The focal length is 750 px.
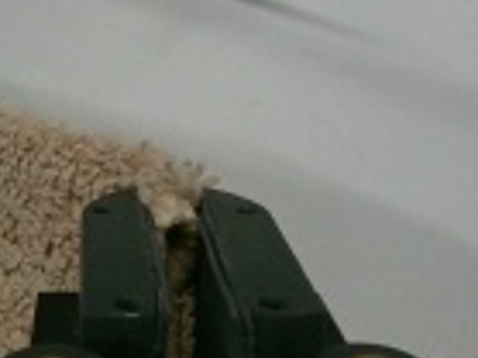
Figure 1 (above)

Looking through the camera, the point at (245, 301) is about 3.0 in away.
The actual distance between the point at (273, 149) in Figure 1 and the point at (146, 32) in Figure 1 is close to 2.1 in.
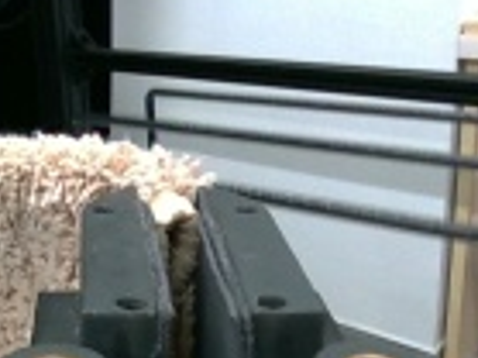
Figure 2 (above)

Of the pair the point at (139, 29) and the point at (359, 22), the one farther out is the point at (139, 29).
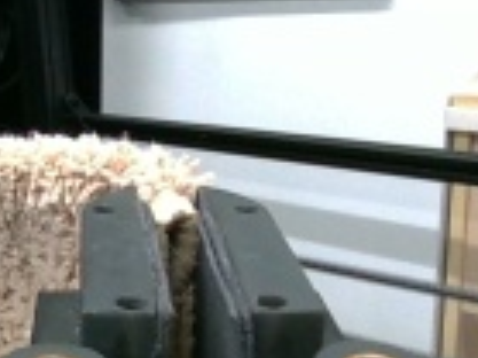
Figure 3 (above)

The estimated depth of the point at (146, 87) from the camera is 67.1 in.
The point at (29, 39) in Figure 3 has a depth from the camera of 57.0 in.
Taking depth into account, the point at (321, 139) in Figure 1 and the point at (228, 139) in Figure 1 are 0.8 in apart.
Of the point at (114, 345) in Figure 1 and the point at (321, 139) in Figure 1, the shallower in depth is the point at (114, 345) in Figure 1.
